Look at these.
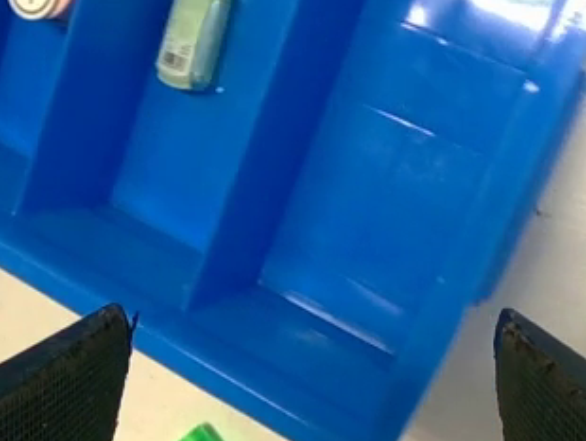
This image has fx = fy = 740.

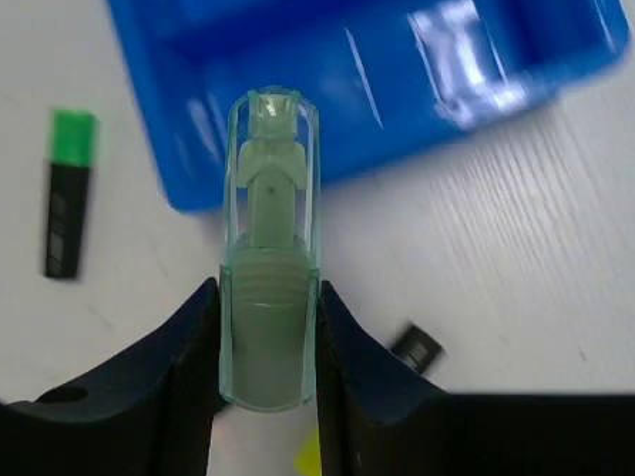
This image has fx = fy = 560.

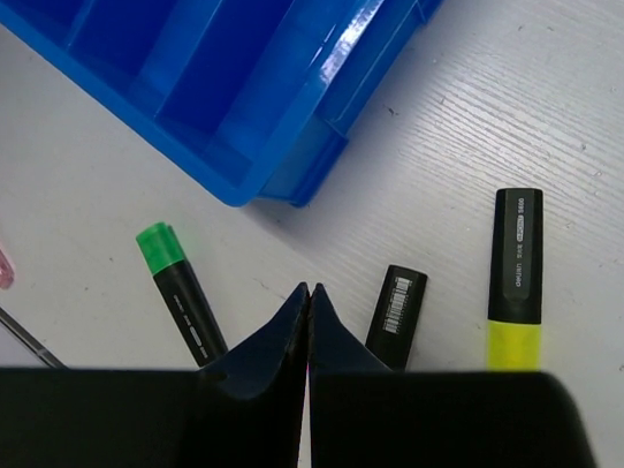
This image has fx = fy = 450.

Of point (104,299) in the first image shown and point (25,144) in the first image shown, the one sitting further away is point (25,144) in the first image shown.
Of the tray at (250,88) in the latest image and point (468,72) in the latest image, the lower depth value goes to point (468,72) in the latest image.
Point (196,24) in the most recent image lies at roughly 32 centimeters from the camera.
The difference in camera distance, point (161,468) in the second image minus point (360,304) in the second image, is -24 centimeters.
